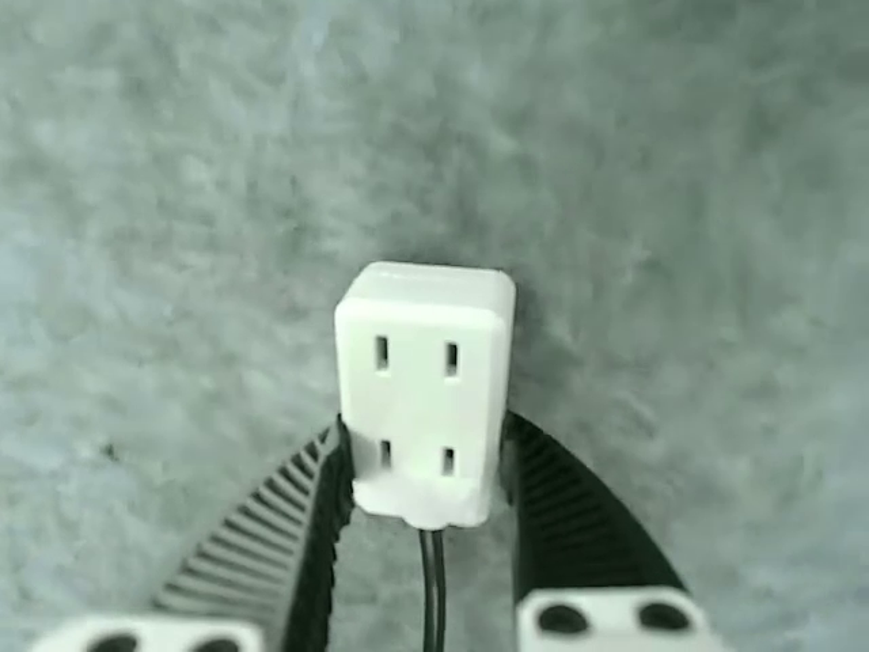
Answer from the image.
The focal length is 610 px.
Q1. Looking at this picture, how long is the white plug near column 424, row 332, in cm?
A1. about 5.2 cm

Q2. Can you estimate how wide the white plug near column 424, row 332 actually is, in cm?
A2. about 2.9 cm

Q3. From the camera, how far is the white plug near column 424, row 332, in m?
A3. about 0.100 m

